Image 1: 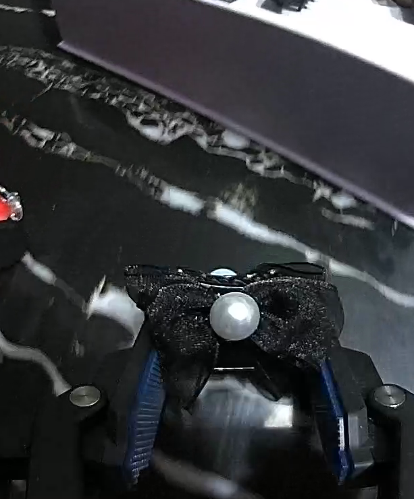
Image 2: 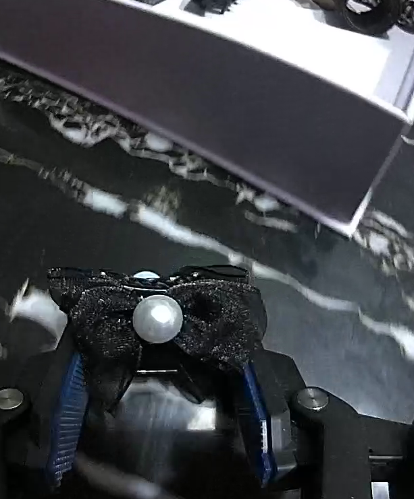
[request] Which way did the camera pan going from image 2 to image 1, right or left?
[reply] Left
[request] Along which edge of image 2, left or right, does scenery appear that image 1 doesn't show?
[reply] Right
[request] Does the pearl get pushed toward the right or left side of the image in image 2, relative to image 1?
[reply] Left
